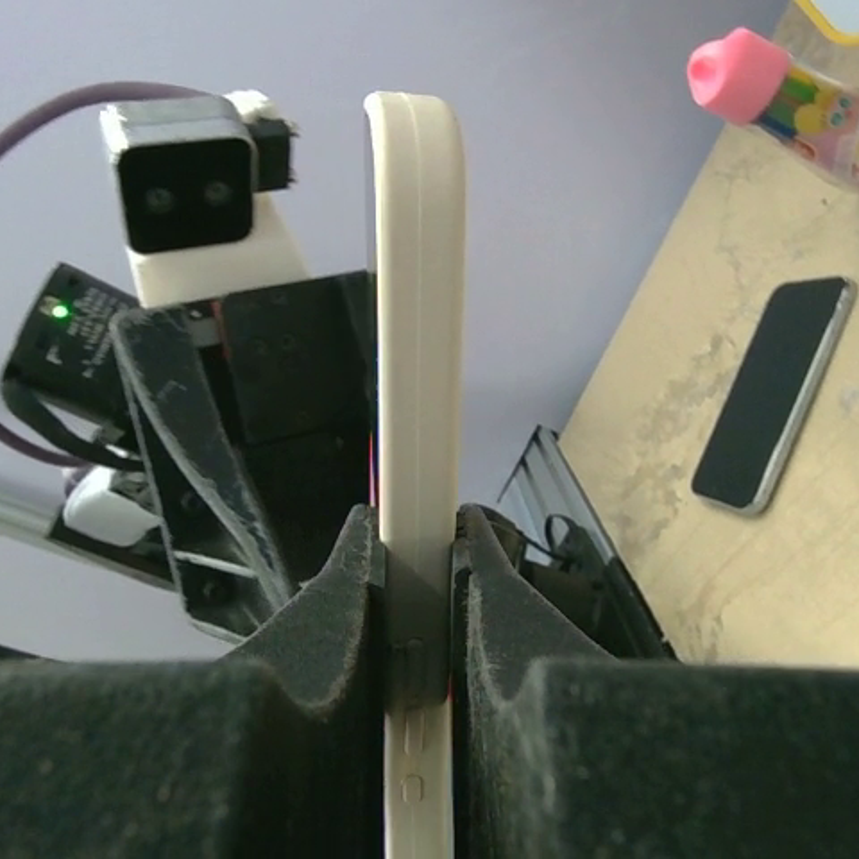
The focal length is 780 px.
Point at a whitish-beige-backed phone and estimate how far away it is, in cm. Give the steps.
Position in the image: (416, 323)
Opposite edges: (378, 476), (457, 474)
Apparent size = sqrt((457 - 378)^2 + (476 - 474)^2) = 79 px
Actual size ≈ 1.1 cm
Distance = focal length * actual size / apparent size = 780 * 1.1 / 79 = 10.9 cm
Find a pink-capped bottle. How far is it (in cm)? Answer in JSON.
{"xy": [802, 99], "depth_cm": 40.5}
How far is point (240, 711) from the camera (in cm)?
3.4
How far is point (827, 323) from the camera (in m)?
0.433
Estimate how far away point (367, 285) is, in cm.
25.2
